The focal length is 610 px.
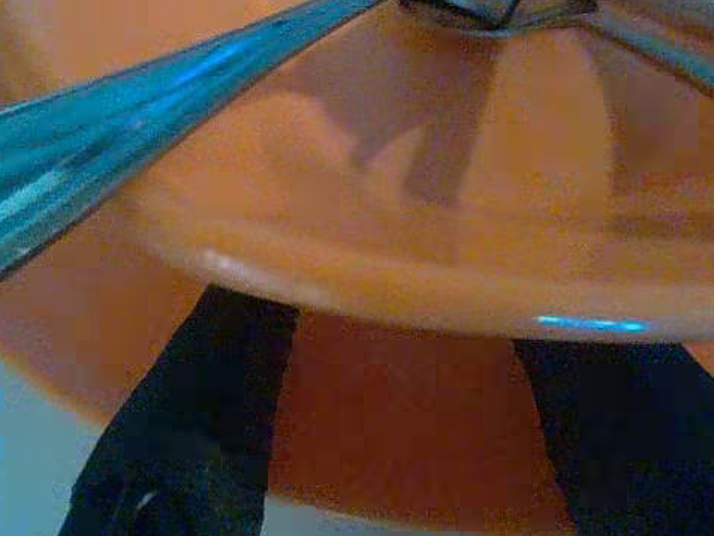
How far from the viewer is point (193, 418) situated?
6.4 centimetres

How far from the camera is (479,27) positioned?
135 millimetres

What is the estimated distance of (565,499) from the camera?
0.257ft

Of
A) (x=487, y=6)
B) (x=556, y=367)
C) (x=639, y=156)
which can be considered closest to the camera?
(x=556, y=367)

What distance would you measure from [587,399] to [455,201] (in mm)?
47

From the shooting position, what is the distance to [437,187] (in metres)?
0.112

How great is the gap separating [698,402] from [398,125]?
0.250 ft

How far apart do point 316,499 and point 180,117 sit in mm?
50

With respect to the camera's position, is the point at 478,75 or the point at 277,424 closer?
the point at 277,424

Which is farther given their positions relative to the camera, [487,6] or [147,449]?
[487,6]

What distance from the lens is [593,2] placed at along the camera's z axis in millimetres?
130

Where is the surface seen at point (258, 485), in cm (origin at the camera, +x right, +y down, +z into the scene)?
(-1.2, 2.7, 7.4)

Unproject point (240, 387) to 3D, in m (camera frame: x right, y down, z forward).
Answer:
(-0.013, 0.013, 0.068)

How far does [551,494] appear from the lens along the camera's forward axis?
0.080 metres

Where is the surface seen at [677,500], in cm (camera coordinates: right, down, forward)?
(3.1, 2.2, 6.0)

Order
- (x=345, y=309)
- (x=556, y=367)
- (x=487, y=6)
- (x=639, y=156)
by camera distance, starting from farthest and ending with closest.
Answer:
(x=487, y=6)
(x=639, y=156)
(x=556, y=367)
(x=345, y=309)

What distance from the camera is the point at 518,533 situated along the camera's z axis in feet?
0.251

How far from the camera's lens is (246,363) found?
0.231 ft

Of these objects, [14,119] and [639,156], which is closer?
[14,119]

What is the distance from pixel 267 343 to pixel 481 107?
76mm

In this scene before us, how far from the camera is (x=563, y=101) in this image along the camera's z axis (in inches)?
4.87

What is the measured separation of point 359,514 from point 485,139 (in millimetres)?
76
